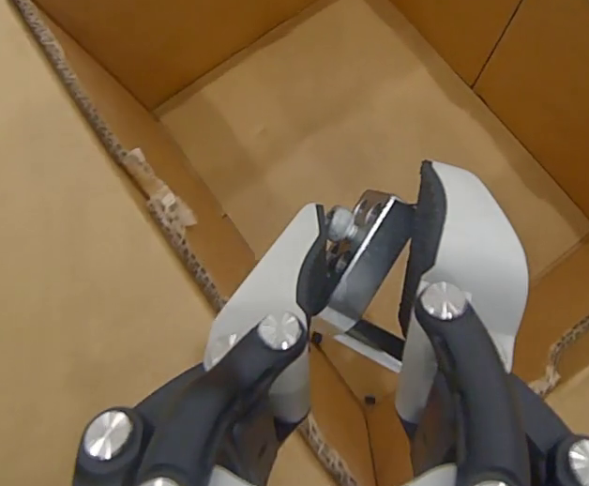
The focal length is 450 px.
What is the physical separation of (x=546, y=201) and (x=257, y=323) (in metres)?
0.30

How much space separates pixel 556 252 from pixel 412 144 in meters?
0.14

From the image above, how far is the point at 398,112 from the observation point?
344 mm

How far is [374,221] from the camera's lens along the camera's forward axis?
11.3 cm

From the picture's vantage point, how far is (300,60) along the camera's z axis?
0.36 metres

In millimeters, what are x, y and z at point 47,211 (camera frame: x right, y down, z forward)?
(-102, -13, 193)

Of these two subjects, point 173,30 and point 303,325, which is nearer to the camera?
point 303,325

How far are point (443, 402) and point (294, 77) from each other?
0.33m

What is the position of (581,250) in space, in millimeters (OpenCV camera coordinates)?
(200, 7, 294)

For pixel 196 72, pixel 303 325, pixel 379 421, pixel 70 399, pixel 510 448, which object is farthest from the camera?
pixel 196 72

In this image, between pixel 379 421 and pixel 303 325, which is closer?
pixel 303 325

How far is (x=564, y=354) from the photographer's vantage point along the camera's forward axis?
182 mm

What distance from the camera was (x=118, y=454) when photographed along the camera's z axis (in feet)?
0.24

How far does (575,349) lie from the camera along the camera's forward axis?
17.7 cm

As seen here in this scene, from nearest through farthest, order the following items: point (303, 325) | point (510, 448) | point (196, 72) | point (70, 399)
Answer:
1. point (510, 448)
2. point (303, 325)
3. point (70, 399)
4. point (196, 72)

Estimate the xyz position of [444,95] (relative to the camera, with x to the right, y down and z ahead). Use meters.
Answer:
(0.117, -0.118, 0.340)

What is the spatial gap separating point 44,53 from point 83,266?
10.9 cm

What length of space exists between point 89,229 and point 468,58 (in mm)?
280

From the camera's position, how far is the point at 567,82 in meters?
0.24

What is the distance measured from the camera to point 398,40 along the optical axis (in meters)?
0.35

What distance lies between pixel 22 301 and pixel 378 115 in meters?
0.26

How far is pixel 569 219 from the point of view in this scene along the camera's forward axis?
0.31 metres

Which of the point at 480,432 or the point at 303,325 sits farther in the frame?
the point at 303,325
